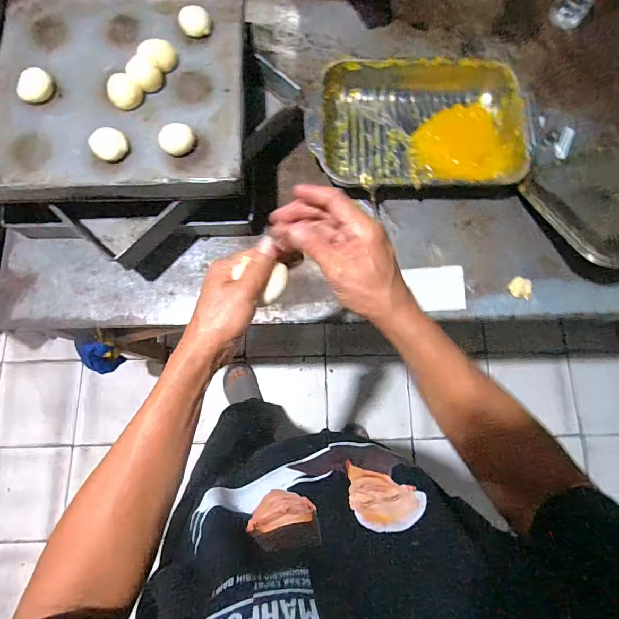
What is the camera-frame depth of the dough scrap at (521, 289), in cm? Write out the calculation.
Edges: (507, 288), (532, 288)
Real size parallel to the image plane ≈ 4.7 cm
Size in the image = 532 - 507 = 25 px
Focal length ≈ 380 px
Distance from the camera = focal length × real size / size in the image = 380 × 4.7 / 25 = 71.4 cm
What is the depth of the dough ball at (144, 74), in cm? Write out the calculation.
Edges: (130, 58), (160, 89)
Real size parallel to the image plane ≈ 7.5 cm
Size in the image = √((160 - 130)² + (89 - 58)²) = 43 px
Distance from the camera = focal length × real size / size in the image = 380 × 7.5 / 43 = 66.3 cm
